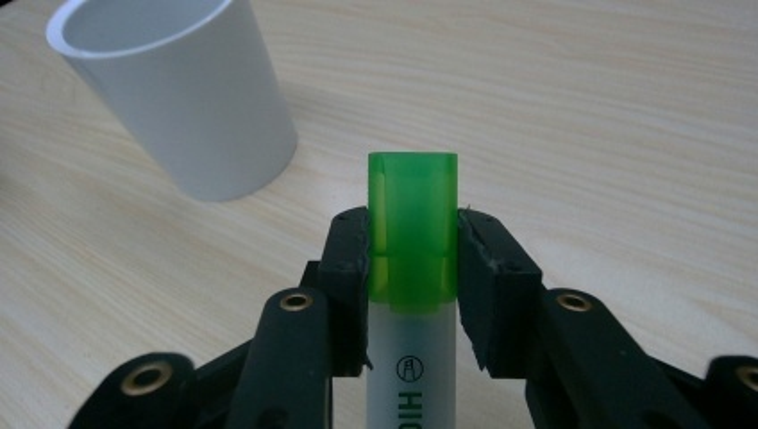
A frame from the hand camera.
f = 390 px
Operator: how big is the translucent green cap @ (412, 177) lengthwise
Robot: 3.8 centimeters
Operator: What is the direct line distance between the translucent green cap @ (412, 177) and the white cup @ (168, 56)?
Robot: 12.1 centimeters
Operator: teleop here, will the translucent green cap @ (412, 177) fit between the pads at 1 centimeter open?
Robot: nope
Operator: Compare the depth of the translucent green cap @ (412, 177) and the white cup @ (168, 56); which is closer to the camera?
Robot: the translucent green cap
